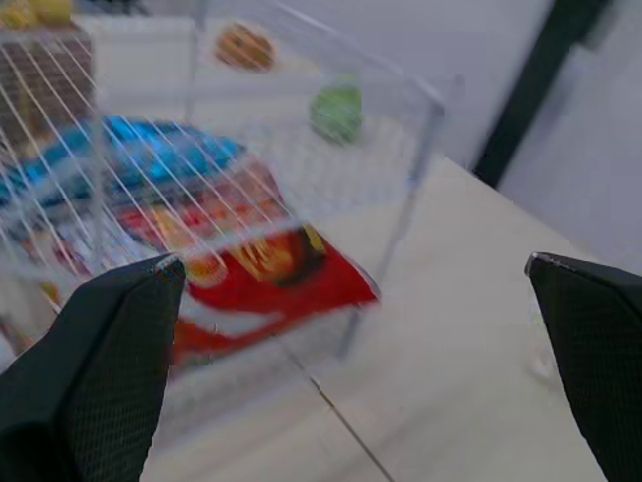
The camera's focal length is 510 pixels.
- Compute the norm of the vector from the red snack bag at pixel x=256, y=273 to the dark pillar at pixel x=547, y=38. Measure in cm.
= 60
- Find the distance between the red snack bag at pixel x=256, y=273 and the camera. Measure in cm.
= 30
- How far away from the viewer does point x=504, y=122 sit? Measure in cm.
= 77
